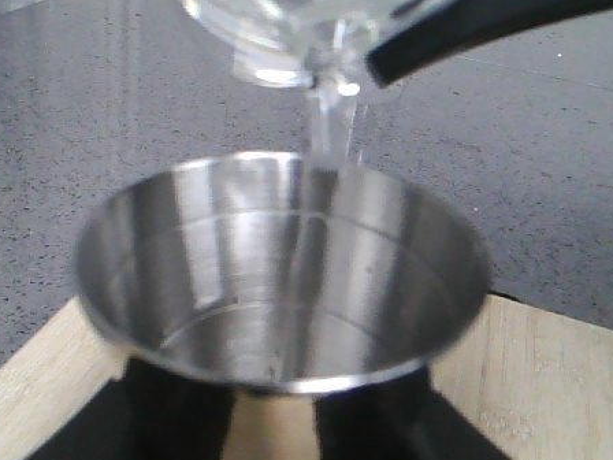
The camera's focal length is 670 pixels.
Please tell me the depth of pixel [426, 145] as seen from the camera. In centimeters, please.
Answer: 54.5 centimeters, roughly.
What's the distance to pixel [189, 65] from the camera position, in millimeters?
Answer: The camera is 619 millimeters from pixel [189, 65].
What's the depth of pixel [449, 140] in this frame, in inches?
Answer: It's about 22.1 inches away.
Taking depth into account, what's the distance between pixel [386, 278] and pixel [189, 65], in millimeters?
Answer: approx 553 millimeters
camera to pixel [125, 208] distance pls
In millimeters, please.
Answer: About 100 millimeters from the camera.
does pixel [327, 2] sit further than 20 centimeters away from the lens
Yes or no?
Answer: no
